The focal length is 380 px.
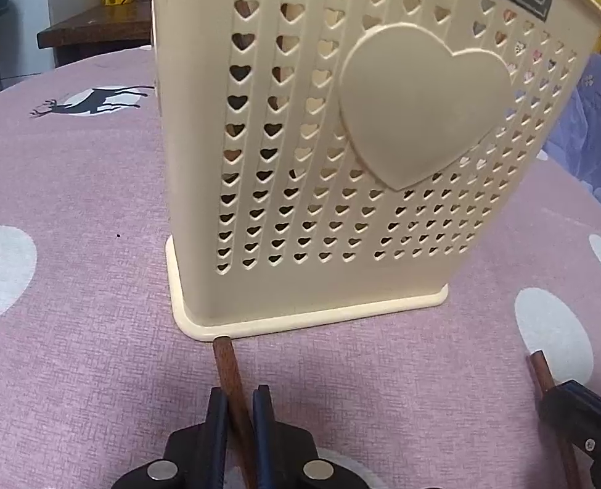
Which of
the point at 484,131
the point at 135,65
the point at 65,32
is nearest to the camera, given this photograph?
the point at 484,131

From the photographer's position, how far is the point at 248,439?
111 millimetres

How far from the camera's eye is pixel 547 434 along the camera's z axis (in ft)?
0.45

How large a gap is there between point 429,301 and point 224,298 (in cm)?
10.0

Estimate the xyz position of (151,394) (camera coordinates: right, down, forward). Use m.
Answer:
(-0.052, 0.052, 0.119)

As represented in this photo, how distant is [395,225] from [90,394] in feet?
0.41

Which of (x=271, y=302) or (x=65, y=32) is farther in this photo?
(x=65, y=32)

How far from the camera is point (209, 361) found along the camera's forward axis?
0.439 ft

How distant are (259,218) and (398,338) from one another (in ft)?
0.29

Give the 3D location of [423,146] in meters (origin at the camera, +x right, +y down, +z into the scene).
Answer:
(0.035, -0.028, 0.102)

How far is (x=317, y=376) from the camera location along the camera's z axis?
138 mm

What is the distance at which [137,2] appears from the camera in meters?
0.74

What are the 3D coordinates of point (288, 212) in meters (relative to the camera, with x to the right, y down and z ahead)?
(-0.003, -0.009, 0.110)

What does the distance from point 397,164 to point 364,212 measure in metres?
0.02

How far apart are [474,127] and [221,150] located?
7.3cm

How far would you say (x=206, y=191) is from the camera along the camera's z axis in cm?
9.4

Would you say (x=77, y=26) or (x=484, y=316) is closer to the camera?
(x=484, y=316)

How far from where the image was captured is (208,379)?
0.420 feet

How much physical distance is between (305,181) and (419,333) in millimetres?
99

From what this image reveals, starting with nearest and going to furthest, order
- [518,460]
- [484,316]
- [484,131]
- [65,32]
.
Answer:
[484,131] → [518,460] → [484,316] → [65,32]

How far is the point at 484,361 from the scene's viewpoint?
0.16 m

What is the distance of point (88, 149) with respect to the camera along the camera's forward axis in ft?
0.73

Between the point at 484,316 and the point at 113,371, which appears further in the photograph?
the point at 484,316
